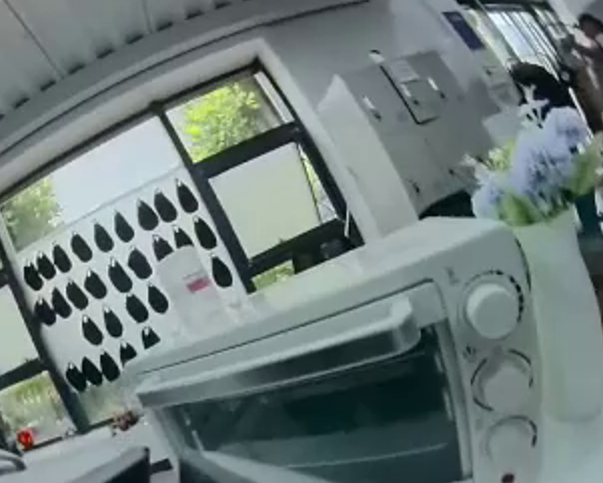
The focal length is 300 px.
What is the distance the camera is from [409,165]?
1889mm

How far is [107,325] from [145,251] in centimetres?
66.6

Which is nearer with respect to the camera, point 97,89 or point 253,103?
point 97,89

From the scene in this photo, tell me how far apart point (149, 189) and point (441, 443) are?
2.390m

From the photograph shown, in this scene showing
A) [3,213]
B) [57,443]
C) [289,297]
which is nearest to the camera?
[289,297]

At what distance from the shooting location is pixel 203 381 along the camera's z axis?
0.821ft

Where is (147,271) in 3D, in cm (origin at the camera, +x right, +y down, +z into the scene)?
(-113.6, 20.1, 207.3)

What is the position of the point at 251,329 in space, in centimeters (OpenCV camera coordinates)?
(-4.4, 8.2, 27.9)

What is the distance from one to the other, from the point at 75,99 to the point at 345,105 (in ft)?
6.043

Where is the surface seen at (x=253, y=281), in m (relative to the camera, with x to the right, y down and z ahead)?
(-0.347, 0.294, 2.272)

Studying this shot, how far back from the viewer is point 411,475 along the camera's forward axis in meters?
0.279

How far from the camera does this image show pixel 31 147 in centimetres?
164.2

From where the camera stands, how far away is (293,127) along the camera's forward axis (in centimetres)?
254.7

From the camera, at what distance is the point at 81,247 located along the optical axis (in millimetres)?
1934

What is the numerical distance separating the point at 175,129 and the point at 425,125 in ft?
5.737

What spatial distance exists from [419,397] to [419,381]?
0.056 feet

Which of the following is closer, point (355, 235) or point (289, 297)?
point (289, 297)

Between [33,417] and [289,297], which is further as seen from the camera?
[33,417]

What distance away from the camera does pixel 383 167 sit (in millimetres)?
1939

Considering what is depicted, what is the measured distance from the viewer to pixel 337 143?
2.238m

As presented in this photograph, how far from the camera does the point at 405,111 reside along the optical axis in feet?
6.409

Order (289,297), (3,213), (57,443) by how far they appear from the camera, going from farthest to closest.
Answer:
(3,213), (57,443), (289,297)

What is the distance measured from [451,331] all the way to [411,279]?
0.053 m
